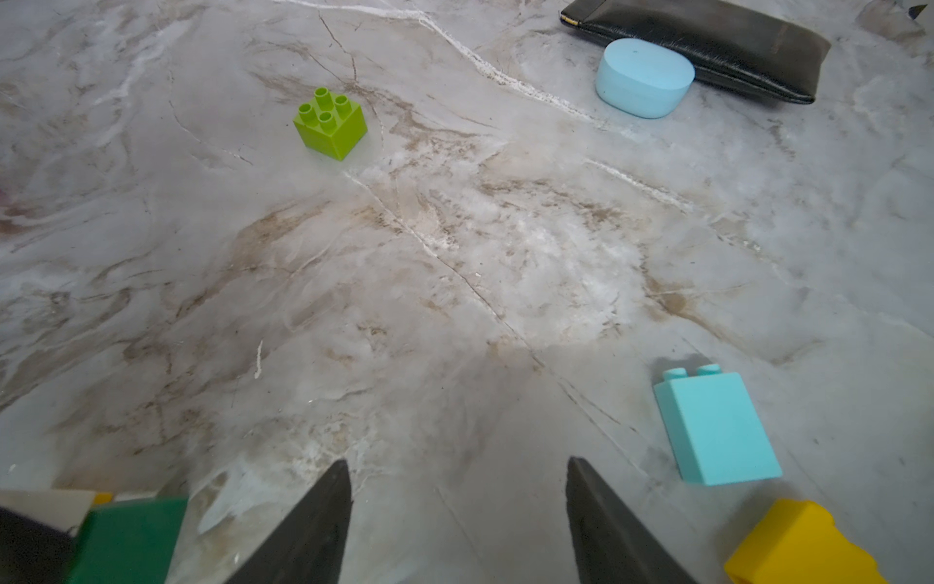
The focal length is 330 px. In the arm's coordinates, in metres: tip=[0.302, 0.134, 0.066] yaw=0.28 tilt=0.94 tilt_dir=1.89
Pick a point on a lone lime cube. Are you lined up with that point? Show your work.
Lone lime cube: at (331, 126)
Where the gripper would land if lowered vertically: (467, 475)
Error right in the image ≈ -0.084 m
Error up in the image ≈ 0.178 m
Image right, in the arm's axes = (cos(yaw), sin(yaw)) = (cos(0.28), sin(0.28)) = (0.961, 0.276)
Image up, in the arm's axes = (-sin(yaw), cos(yaw)) = (-0.276, 0.961)
Move = error right × image right + error up × image up = -0.084 × (0.961, 0.276) + 0.178 × (-0.276, 0.961) = (-0.130, 0.148) m
Goal = tip + move = (0.302, 0.134) + (-0.130, 0.148) = (0.172, 0.282) m
Length of the move = √((-0.130)² + 0.148²) = 0.197 m
Lined up (within 0.02 m)? 0.197 ≥ 0.02, so no
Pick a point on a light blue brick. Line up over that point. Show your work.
Light blue brick: at (715, 429)
Where the gripper would land if lowered vertically: (467, 475)
Error right in the image ≈ 0.103 m
Error up in the image ≈ 0.017 m
Image right, in the arm's axes = (cos(yaw), sin(yaw)) = (cos(0.28), sin(0.28)) = (0.961, 0.276)
Image up, in the arm's axes = (-sin(yaw), cos(yaw)) = (-0.276, 0.961)
Move = error right × image right + error up × image up = 0.103 × (0.961, 0.276) + 0.017 × (-0.276, 0.961) = (0.094, 0.045) m
Goal = tip + move = (0.302, 0.134) + (0.094, 0.045) = (0.396, 0.179) m
Length of the move = √(0.094² + 0.045²) = 0.104 m
Already lined up (within 0.02 m)? 0.104 ≥ 0.02, so no
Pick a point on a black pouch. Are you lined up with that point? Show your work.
Black pouch: at (708, 45)
Where the gripper would land if lowered vertically: (467, 475)
Error right in the image ≈ 0.164 m
Error up in the image ≈ 0.242 m
Image right, in the arm's axes = (cos(yaw), sin(yaw)) = (cos(0.28), sin(0.28)) = (0.961, 0.276)
Image up, in the arm's axes = (-sin(yaw), cos(yaw)) = (-0.276, 0.961)
Move = error right × image right + error up × image up = 0.164 × (0.961, 0.276) + 0.242 × (-0.276, 0.961) = (0.091, 0.278) m
Goal = tip + move = (0.302, 0.134) + (0.091, 0.278) = (0.393, 0.412) m
Length of the move = √(0.091² + 0.278²) = 0.293 m
Lined up (within 0.02 m)? 0.293 ≥ 0.02, so no
